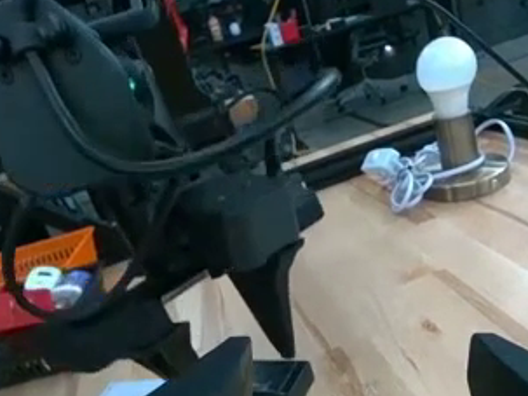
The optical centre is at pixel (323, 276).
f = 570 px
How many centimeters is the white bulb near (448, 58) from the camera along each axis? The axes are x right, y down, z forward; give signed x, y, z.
(13.1, -21.3, 57.5)
